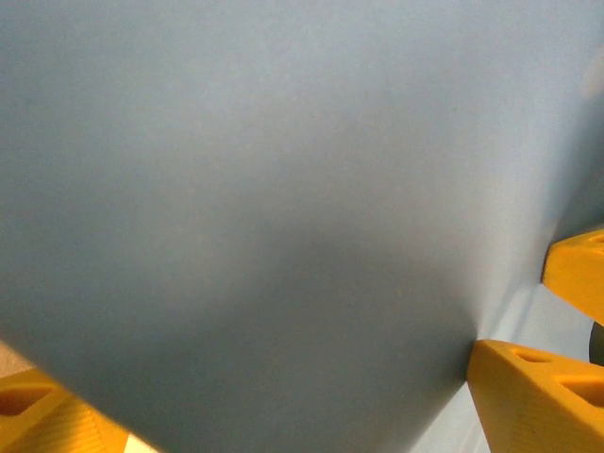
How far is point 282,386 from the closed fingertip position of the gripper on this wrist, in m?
0.02

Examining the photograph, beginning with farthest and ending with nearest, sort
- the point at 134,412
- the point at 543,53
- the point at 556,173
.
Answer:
1. the point at 556,173
2. the point at 543,53
3. the point at 134,412

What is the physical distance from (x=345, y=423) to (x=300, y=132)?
2.57 inches

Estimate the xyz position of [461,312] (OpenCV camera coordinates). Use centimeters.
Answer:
(4.2, 2.3, 9.3)

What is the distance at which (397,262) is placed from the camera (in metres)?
0.08

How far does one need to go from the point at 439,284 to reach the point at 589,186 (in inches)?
2.93

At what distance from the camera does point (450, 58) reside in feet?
0.23

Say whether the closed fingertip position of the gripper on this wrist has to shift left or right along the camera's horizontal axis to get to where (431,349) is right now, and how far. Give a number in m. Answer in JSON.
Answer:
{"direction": "right", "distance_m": 0.032}

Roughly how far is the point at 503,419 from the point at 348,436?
1.35 inches

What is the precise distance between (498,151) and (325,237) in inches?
1.99

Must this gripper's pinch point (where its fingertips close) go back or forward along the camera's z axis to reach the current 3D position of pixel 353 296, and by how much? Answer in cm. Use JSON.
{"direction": "back", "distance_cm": 2.1}

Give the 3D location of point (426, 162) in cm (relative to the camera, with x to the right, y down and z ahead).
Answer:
(2.6, -1.2, 7.4)

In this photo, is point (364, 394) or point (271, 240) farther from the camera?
point (364, 394)

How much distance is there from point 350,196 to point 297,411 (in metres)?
0.04

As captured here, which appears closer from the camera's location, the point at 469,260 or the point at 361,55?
the point at 361,55

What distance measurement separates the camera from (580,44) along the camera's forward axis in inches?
3.37

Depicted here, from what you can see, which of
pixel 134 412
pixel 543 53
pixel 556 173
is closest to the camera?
pixel 134 412

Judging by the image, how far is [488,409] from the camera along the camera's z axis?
0.09 meters

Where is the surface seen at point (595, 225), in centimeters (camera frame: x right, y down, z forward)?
(10.5, 0.0, 12.9)

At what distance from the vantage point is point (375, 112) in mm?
64

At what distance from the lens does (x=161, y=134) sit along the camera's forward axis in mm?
49

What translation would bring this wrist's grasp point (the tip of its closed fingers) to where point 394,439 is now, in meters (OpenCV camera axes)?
(0.024, 0.022, 0.001)

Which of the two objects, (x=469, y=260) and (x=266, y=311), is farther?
(x=469, y=260)

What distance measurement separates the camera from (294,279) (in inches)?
2.56

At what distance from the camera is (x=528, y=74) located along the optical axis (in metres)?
0.08

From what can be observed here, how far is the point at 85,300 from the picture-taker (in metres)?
0.05
